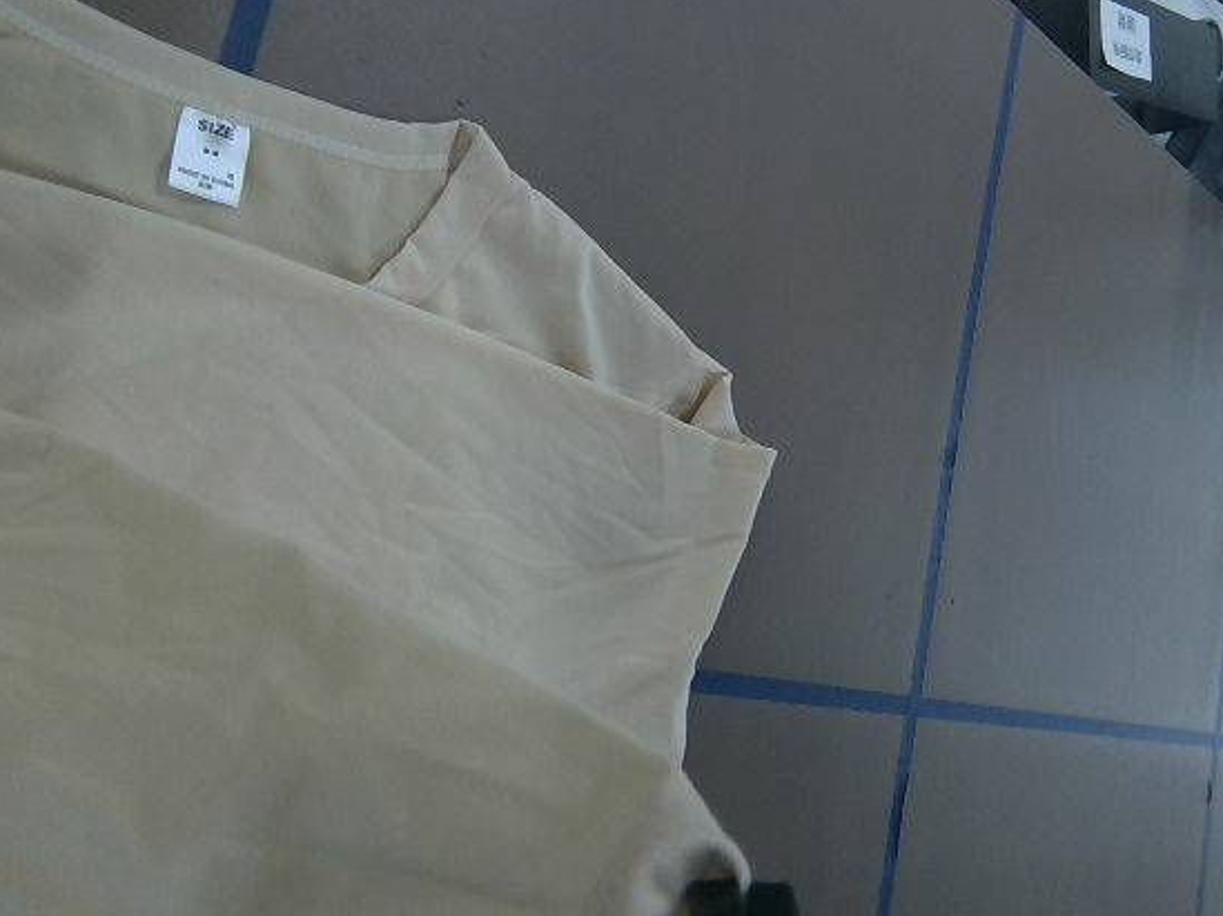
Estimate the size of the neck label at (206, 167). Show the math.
Real size ≈ 2.4 cm
Opposite edges: (201, 196), (216, 119)
Size in pixels = √((216 − 201)² + (196 − 119)²) = 78 px
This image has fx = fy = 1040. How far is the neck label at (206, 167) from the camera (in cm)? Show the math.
Depth = focal length × real size ÷ size in pixels = 1040 × 2.4 ÷ 78 = 32.0 cm
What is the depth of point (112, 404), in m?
0.28
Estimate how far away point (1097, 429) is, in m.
0.67
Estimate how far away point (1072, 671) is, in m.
0.65
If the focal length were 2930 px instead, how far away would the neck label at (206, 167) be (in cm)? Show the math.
Depth = focal length × real size ÷ size in pixels = 2930 × 2.4 ÷ 78 = 90.2 cm
